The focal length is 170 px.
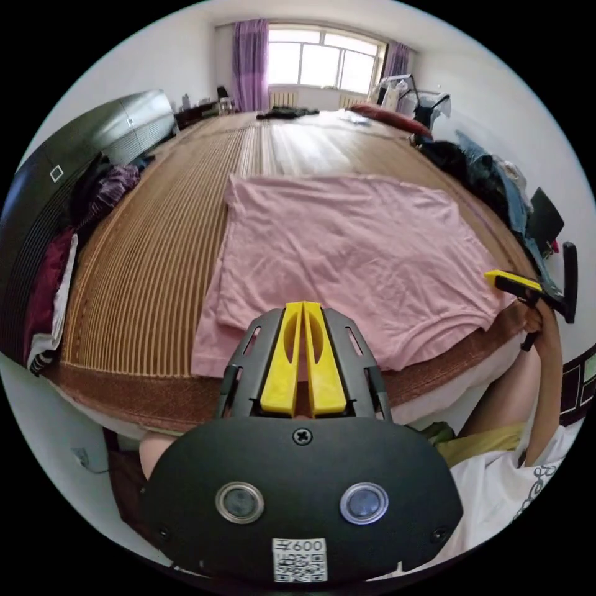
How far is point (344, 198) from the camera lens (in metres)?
0.522

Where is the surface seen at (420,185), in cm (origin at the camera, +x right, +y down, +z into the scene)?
(65.1, -64.7, 68.4)

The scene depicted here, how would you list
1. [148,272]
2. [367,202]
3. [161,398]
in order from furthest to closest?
[367,202] → [148,272] → [161,398]

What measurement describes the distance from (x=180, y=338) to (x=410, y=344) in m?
0.478

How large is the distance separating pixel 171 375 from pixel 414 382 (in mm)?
498

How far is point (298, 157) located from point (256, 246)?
66.5 cm

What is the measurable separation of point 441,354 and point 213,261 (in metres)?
0.590

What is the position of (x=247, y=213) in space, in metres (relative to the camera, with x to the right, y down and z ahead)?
(-0.154, -0.260, 0.447)

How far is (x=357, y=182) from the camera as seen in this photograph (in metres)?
0.578

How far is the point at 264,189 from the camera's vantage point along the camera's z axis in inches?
19.81

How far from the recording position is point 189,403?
0.844 ft

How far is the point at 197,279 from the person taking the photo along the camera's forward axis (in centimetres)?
36.7

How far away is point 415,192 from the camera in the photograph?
617 mm

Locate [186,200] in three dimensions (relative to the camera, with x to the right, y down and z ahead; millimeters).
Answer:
(-439, -395, 513)

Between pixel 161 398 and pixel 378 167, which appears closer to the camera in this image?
pixel 161 398

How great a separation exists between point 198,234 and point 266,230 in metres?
0.208

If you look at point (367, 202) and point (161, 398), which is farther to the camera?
point (367, 202)

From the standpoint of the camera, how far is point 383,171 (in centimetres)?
70.0

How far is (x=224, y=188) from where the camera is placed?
1.781ft

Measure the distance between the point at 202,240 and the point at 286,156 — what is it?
0.664 m

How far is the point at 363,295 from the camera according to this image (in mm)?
368

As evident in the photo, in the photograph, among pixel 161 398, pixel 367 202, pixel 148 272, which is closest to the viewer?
pixel 161 398

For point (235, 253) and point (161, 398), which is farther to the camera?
point (235, 253)
